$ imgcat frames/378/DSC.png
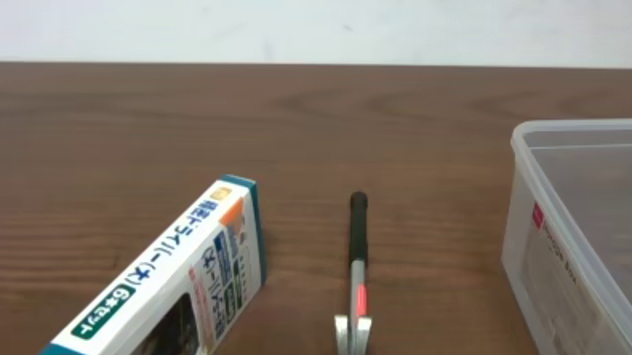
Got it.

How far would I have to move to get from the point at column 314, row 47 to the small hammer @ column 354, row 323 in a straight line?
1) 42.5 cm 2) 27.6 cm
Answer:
1) 42.5 cm
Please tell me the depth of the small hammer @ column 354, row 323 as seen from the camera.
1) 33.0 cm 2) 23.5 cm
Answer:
2) 23.5 cm
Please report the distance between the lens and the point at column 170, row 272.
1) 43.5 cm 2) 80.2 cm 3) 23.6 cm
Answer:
3) 23.6 cm
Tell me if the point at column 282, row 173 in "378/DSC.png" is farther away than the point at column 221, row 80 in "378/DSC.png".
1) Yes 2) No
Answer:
2) No
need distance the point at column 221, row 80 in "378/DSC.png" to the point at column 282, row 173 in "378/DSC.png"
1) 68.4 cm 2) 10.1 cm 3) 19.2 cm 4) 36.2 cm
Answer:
3) 19.2 cm
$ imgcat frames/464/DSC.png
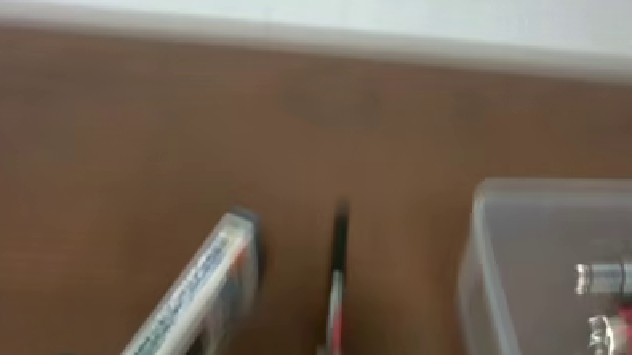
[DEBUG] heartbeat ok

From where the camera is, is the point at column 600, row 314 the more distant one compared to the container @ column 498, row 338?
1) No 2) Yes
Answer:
2) Yes
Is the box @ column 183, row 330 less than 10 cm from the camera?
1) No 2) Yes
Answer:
1) No
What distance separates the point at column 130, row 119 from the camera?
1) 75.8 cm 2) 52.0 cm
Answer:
2) 52.0 cm
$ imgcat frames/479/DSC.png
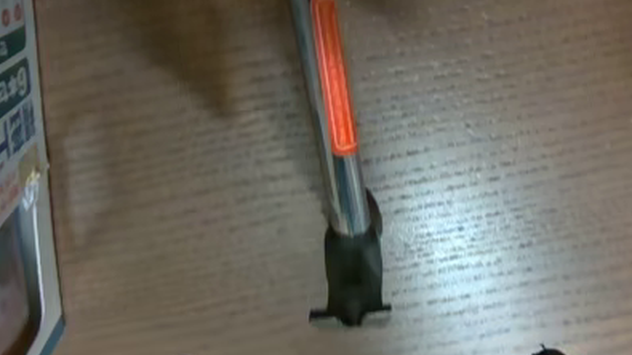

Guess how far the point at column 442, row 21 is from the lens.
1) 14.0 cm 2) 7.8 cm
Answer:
1) 14.0 cm
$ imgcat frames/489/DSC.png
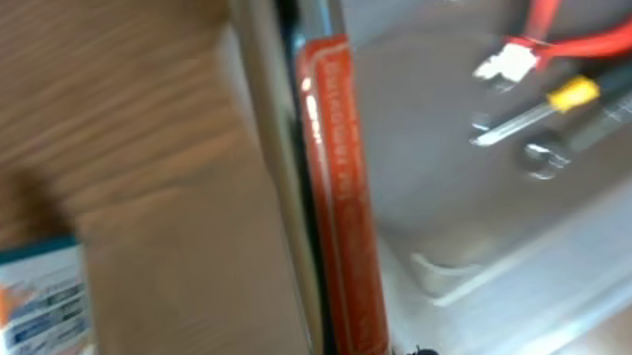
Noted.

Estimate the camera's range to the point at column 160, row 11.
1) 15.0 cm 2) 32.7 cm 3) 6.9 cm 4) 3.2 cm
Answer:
2) 32.7 cm
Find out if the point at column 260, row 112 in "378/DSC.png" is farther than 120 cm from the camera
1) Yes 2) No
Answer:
2) No
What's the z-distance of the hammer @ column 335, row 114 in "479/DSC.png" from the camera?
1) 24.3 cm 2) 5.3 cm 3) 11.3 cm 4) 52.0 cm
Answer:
3) 11.3 cm
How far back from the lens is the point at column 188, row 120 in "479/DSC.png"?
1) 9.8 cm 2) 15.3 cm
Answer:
2) 15.3 cm
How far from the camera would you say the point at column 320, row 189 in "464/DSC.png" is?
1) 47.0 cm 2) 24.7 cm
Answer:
1) 47.0 cm
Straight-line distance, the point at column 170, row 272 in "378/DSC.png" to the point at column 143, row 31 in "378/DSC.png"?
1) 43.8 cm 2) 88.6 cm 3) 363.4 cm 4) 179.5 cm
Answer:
1) 43.8 cm
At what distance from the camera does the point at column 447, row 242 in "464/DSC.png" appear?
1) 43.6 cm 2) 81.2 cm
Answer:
1) 43.6 cm
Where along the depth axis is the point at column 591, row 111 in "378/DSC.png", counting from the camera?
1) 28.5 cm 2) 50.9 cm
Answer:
2) 50.9 cm
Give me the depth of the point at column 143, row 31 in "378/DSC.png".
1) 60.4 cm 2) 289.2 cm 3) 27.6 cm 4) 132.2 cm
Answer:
1) 60.4 cm
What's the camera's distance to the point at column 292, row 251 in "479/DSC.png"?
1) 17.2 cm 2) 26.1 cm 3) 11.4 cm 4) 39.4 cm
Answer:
1) 17.2 cm
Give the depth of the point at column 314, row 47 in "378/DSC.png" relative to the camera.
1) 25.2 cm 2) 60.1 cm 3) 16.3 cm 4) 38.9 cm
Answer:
2) 60.1 cm
